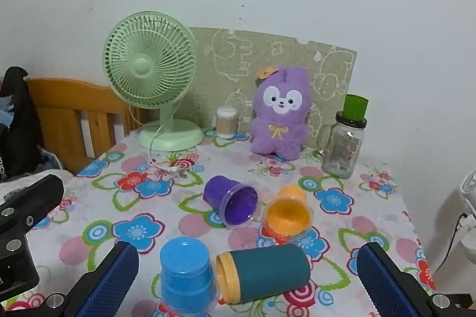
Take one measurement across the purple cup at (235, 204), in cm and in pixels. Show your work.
Actual size ≈ 9.2 cm
Edge pixels: (203, 193), (255, 212)
Apparent size = √((255 - 203)² + (212 - 193)²) = 55 px
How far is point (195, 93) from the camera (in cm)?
71.1
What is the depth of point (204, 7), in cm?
58.6
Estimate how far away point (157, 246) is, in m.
0.365
